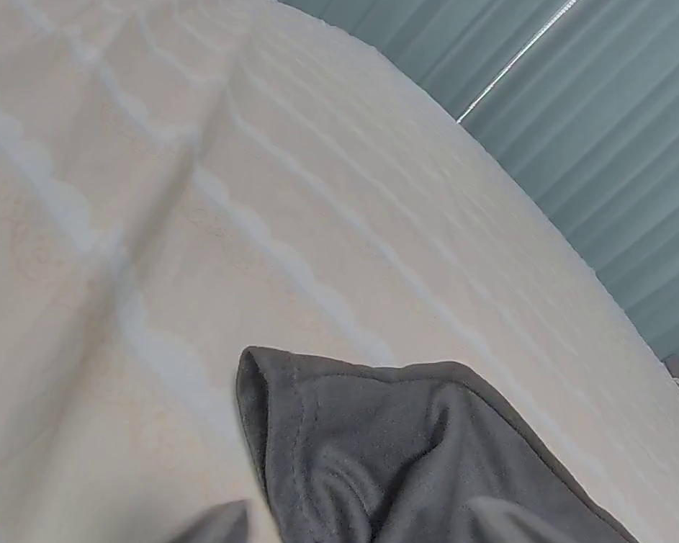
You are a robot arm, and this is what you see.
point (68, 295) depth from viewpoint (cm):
9.7
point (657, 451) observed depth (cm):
36.3
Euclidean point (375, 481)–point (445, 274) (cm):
18.0
